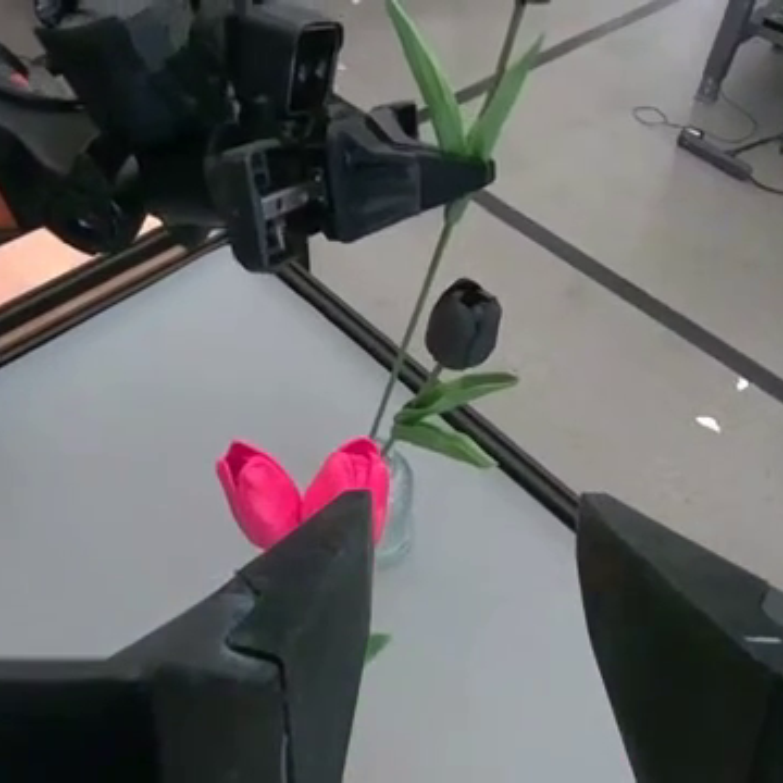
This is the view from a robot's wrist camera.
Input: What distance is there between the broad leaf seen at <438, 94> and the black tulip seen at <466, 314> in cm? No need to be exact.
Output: 11 centimetres.
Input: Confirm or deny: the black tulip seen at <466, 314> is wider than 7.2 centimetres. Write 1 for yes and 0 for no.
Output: 0
